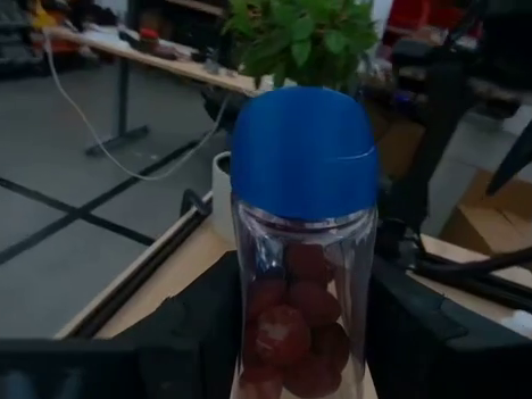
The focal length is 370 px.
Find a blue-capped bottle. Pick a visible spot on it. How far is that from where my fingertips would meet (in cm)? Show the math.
Where the fingertips would meet: at (301, 272), depth ≈ 11.0 cm
Blue-capped bottle: at (304, 172), depth ≈ 7.9 cm
Forward = object depth − fingertip depth = 7.9 − 11.0 = -3.1 cm
Right of the fingertips ≈ -0.2 cm
Down from the fingertips ≈ -2.7 cm
Distance = √(forward² + right² + down²) = √((-3.1)² + (-0.2)² + (-2.7)²) = 4.1 cm
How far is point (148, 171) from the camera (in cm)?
269.3
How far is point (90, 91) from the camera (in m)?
3.88
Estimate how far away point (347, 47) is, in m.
0.48
